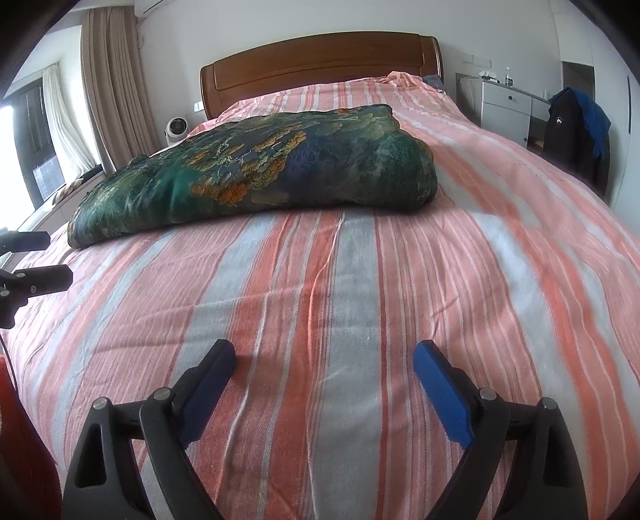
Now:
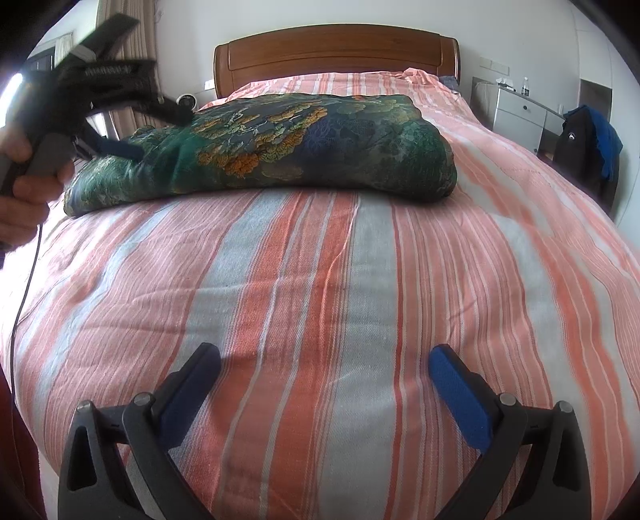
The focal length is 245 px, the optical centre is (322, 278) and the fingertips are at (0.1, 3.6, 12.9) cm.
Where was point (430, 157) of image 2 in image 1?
[407, 169]
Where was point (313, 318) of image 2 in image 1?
[301, 324]
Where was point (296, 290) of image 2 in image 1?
[285, 300]
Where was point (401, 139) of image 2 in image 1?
[377, 154]
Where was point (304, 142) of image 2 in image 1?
[287, 168]
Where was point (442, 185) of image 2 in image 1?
[421, 194]
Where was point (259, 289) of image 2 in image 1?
[251, 300]
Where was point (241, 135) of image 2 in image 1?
[229, 165]
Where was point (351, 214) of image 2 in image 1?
[335, 228]
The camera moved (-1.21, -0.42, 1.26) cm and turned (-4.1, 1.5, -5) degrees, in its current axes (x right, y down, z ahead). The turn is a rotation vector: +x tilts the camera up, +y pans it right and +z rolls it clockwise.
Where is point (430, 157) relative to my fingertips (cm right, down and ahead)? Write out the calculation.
Match in image 1: (407, 169)
Lens distortion: too large to triangulate
Depth ~ 17.2 cm
Right of the camera ~ 9.0 cm
Down from the camera ~ -10.1 cm
From the fingertips = (right, down, depth) - fingertips = (9.0, -10.1, 17.2) - (0.1, 3.6, 12.9) = (8.9, -13.7, 4.3) cm
Between the fingers? no
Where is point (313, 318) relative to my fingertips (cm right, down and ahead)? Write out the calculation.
Match in image 1: (301, 324)
Lens distortion: small
Corrected for the turn = (301, 324) rotated by (4.1, -1.5, 5) degrees = (292, 304)
Shift in x = 292 - 313 = -21 px
Pixels from centre = 292 - 322 = -30 px
Depth = (focal length * move right - pixels from centre * move ahead) / shift = (245 * (-1.21) - (-30) * 1.26) / (-21) = (-296.45 - (-37.8)) / (-21) = -258.65 / (-21) = 12.3 cm
Right of the camera = (x - centre x) * depth / focal length = (313 - 322) * 12.3 / 245 = -0.5 cm
Down from the camera = (y - centre y) * depth / focal length = (318 - 278) * 12.3 / 245 = 2.0 cm
From the fingertips = (right, down, depth) - fingertips = (-0.5, 2.0, 12.3) - (0.1, 3.6, 12.9) = (-0.6, -1.6, -0.6) cm
Between the fingers? maybe
